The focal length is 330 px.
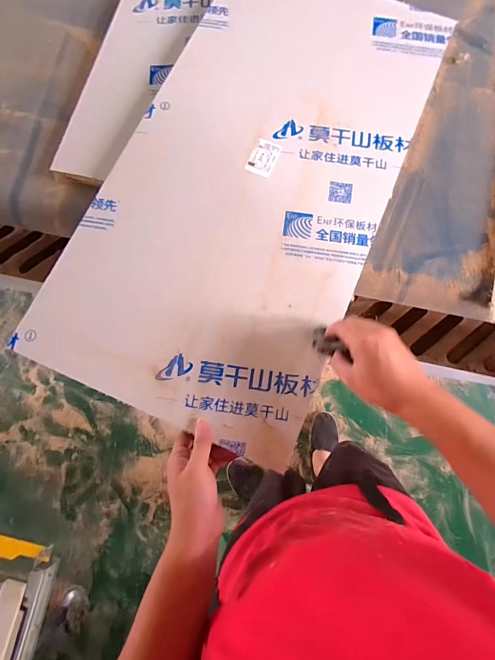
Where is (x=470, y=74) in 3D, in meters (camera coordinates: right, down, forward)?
(0.384, -0.439, 0.521)

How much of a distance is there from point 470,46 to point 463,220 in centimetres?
34.2

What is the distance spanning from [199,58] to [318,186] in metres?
0.300

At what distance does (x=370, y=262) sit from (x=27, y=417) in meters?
1.503

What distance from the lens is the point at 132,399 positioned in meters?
0.442

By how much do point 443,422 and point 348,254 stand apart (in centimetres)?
24.9

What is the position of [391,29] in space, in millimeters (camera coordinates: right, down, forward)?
(249, -519, 526)

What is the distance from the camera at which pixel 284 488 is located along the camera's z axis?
0.694 m

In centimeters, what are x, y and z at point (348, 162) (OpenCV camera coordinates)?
(15.8, -26.0, 48.5)

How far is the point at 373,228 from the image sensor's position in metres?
0.465

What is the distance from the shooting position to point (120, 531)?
134.8cm

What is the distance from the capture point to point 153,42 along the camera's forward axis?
562 mm

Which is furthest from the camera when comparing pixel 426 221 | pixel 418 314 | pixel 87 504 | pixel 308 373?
pixel 87 504

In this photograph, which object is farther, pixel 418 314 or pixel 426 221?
pixel 418 314

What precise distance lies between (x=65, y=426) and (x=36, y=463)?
182 mm

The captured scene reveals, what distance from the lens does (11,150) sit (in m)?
0.562

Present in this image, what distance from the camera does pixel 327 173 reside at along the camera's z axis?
0.482m

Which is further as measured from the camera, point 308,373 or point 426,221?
point 426,221

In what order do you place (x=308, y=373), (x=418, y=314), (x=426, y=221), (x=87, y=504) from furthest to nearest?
1. (x=87, y=504)
2. (x=418, y=314)
3. (x=426, y=221)
4. (x=308, y=373)

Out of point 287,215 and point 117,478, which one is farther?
point 117,478

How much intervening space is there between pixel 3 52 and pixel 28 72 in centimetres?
6.1

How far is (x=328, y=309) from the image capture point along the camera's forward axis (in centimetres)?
44.8

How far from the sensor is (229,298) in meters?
0.464
